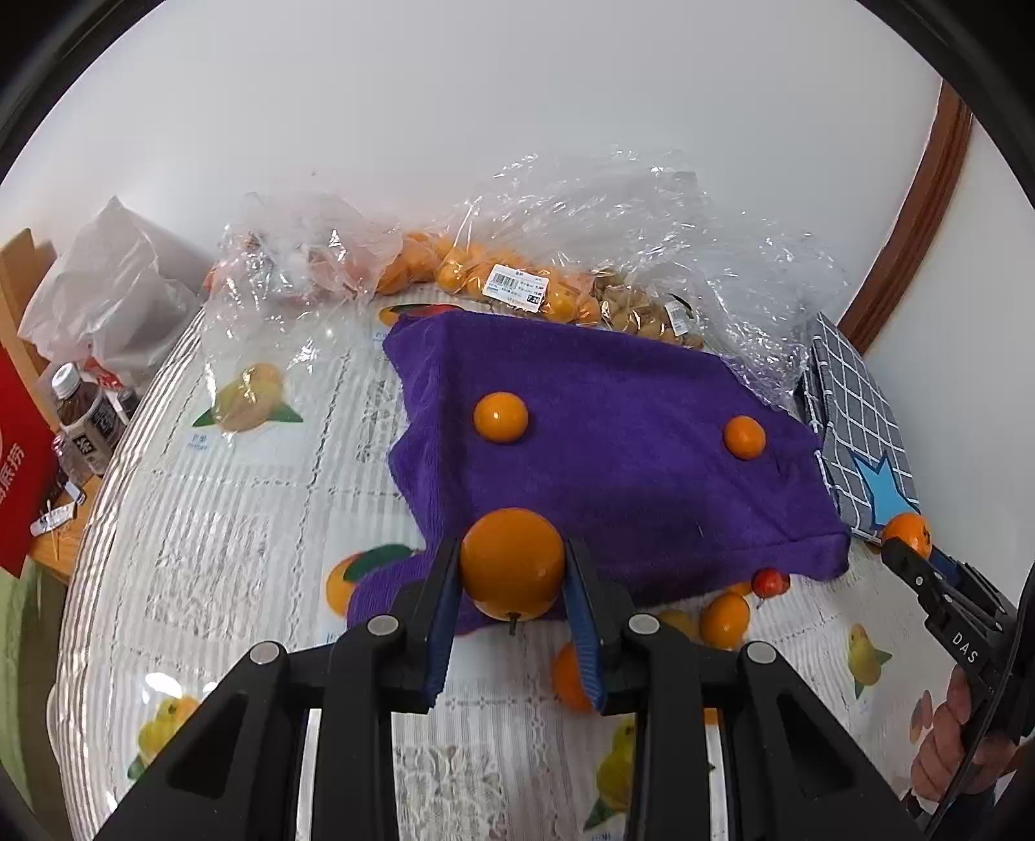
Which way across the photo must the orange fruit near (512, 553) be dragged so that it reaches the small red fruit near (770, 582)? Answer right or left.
right
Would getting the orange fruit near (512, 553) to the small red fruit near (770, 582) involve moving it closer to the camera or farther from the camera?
farther
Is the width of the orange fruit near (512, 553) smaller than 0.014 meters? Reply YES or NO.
NO
